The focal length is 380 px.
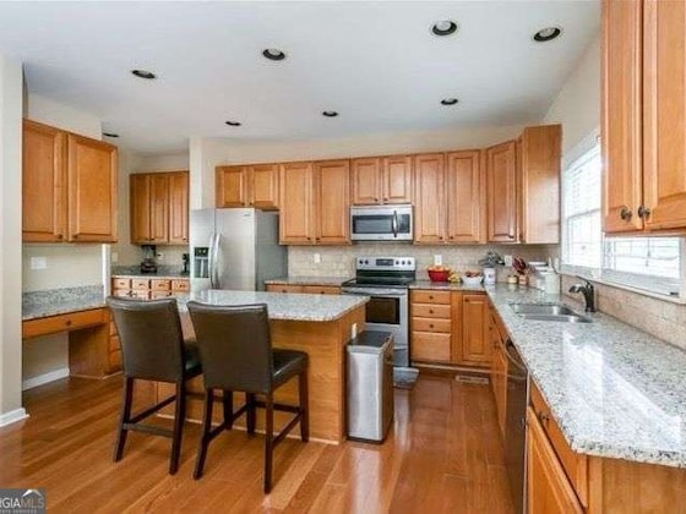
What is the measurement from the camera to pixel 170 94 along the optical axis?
3.45 meters

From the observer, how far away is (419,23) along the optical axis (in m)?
2.28

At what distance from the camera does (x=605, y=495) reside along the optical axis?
85 cm

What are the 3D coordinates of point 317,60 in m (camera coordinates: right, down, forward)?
(-0.18, -1.43, 2.77)

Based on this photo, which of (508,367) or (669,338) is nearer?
(669,338)

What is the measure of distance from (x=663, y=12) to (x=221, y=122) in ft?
13.0

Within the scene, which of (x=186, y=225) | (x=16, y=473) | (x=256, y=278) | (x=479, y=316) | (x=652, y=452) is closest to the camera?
(x=652, y=452)

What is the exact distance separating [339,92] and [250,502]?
306 centimetres

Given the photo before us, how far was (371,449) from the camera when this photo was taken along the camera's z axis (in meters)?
2.37

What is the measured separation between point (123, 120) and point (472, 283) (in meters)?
4.12

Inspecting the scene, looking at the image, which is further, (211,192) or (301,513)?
(211,192)

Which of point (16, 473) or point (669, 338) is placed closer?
point (669, 338)

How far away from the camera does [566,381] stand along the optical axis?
1149 mm

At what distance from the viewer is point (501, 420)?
2368 mm

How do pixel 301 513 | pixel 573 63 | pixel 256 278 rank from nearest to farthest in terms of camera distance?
pixel 301 513 < pixel 573 63 < pixel 256 278

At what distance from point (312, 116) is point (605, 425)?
3.73 meters

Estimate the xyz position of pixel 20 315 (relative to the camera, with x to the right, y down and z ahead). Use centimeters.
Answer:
(-239, 43, 293)

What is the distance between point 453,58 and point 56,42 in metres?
2.69

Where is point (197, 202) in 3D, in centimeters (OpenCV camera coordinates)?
(-177, -67, 474)

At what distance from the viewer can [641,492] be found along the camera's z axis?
0.83 metres

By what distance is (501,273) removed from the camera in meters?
4.21

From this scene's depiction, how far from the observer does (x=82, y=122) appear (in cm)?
392

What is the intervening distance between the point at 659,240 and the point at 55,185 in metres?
4.21
